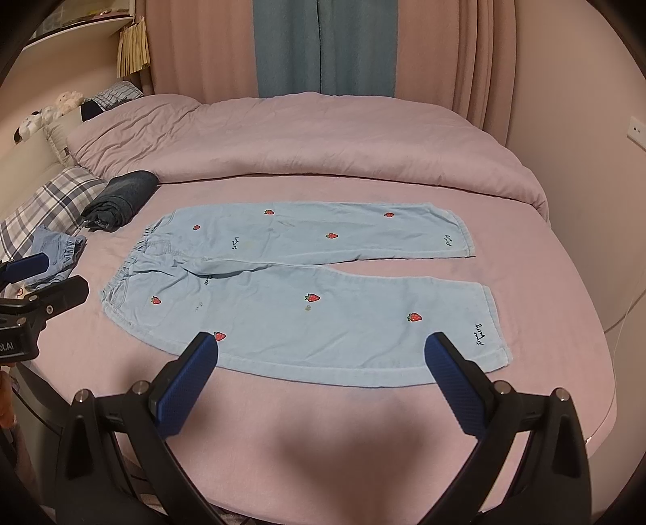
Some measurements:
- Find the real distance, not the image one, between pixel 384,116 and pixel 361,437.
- I get 94.6 cm.
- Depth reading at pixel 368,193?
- Estimated at 52.3 cm.
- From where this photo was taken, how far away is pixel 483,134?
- Its depth is about 71.6 cm.
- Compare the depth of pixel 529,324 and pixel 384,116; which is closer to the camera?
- Pixel 529,324 is the nearer one.
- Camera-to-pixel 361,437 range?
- I'd say 21.5 cm.
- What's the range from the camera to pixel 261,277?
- I'd say 37.2 cm.
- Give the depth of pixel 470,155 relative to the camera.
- That's 51.8 cm.
